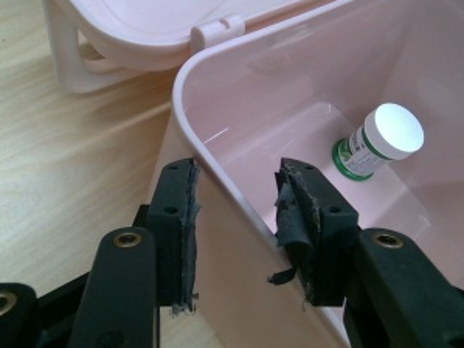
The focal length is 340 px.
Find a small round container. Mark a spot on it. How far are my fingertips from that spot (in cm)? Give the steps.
Where the fingertips would meet: at (238, 193), depth ≈ 11.4 cm
Small round container: at (388, 137), depth ≈ 23.0 cm
Ahead = object depth - fingertip depth = 23.0 - 11.4 = 11.6 cm
Right of the fingertips ≈ 11.3 cm
Down from the fingertips ≈ -3.0 cm
Distance = sqrt(ahead^2 + right^2 + down^2) = sqrt(11.6^2 + 11.3^2 + (-3.0)^2) = 16.5 cm
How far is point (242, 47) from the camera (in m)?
0.115
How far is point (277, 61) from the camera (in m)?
0.164
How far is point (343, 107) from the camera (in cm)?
30.1
